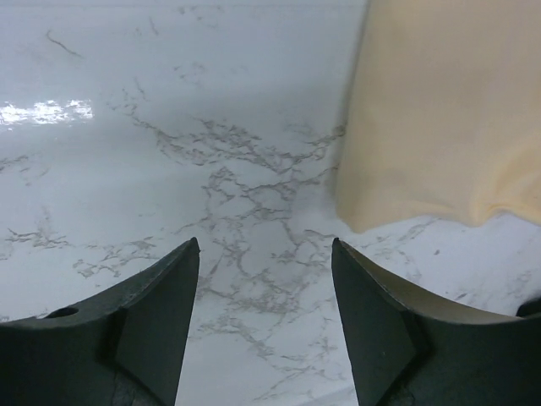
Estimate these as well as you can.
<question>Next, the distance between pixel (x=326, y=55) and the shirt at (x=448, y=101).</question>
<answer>The estimated distance from the shirt at (x=448, y=101) to pixel (x=326, y=55) is 3.4 inches.</answer>
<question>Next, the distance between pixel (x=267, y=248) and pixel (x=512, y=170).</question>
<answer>The estimated distance from pixel (x=512, y=170) to pixel (x=267, y=248) is 7.7 inches.</answer>
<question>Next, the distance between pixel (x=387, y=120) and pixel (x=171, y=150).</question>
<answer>The estimated distance from pixel (x=171, y=150) to pixel (x=387, y=120) is 4.8 inches.</answer>
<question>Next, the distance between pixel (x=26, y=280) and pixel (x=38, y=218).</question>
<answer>The estimated distance from pixel (x=38, y=218) to pixel (x=26, y=280) is 1.5 inches.</answer>
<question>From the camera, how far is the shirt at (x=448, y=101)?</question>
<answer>From where the picture was taken, the shirt at (x=448, y=101) is about 7.8 inches away.</answer>
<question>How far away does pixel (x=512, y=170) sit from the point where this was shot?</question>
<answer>Along the camera's viewing axis, pixel (x=512, y=170) is 9.7 inches out.</answer>
